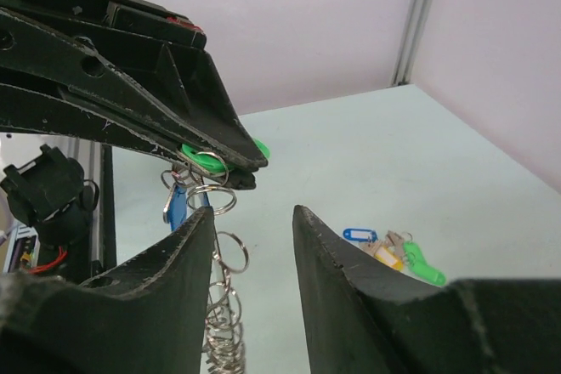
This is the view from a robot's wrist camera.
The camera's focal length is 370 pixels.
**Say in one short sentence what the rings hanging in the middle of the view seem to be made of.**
The rings seem to be made of shiny metal.

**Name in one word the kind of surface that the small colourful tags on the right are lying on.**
Table

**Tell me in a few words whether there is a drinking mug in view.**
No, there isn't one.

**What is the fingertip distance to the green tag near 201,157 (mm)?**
33 mm in a straight line.

